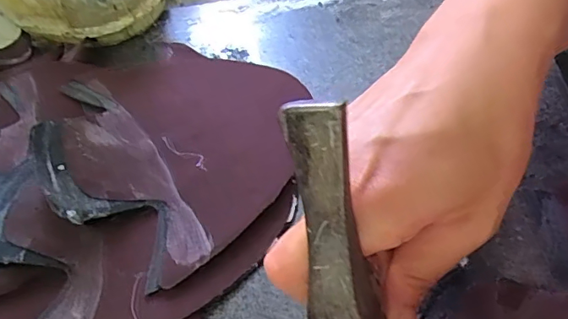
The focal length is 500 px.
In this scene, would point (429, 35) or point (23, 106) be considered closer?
point (429, 35)

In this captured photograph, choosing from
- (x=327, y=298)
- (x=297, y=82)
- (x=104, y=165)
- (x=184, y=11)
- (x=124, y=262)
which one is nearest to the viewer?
(x=327, y=298)

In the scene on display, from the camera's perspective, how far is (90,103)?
37.3 centimetres

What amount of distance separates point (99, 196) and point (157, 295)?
75 millimetres

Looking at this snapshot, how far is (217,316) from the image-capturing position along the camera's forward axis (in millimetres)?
265

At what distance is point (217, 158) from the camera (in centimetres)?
32.4

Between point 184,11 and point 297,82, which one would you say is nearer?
point 297,82

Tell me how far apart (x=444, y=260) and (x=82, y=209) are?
0.204 m

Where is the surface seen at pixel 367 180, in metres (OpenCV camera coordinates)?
(0.029, 0.007, 0.175)

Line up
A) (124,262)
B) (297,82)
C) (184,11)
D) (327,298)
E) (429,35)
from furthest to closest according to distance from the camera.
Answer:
(184,11) > (297,82) > (124,262) > (429,35) > (327,298)

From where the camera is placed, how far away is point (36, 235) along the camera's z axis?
0.290 metres

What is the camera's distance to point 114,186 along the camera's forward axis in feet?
1.011

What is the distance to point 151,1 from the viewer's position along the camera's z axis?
466 mm

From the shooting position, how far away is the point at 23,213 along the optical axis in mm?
299

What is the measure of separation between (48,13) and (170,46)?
128mm

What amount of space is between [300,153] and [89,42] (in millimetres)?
357

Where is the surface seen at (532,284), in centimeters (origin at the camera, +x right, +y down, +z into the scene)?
(12.0, 6.1, 24.2)

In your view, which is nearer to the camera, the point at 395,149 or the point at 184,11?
the point at 395,149

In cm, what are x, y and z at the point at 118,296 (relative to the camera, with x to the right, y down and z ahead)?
(-9.0, 7.4, 27.2)

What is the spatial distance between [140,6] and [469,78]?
35.1 cm

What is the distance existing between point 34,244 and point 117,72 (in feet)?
0.554

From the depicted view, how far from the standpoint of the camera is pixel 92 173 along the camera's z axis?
312 mm

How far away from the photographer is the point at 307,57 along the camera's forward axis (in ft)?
1.299
